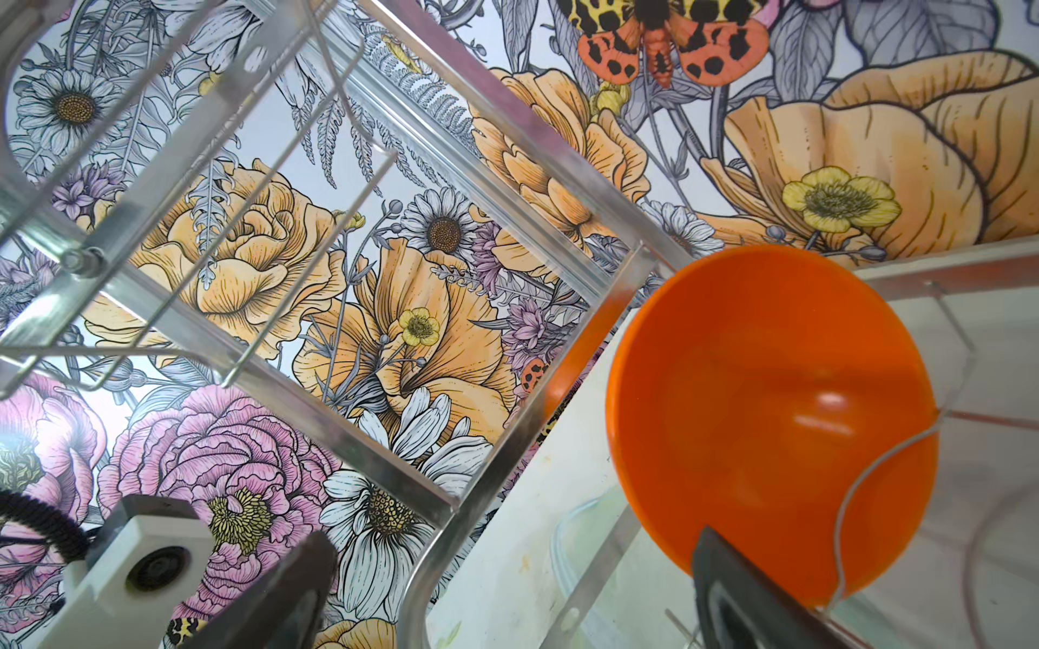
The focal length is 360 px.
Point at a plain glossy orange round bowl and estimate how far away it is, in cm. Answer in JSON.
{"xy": [770, 384], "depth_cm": 14.1}
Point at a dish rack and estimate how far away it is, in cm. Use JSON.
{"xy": [92, 255], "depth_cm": 14.0}
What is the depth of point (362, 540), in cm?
56.6
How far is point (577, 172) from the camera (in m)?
0.18
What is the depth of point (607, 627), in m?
0.25
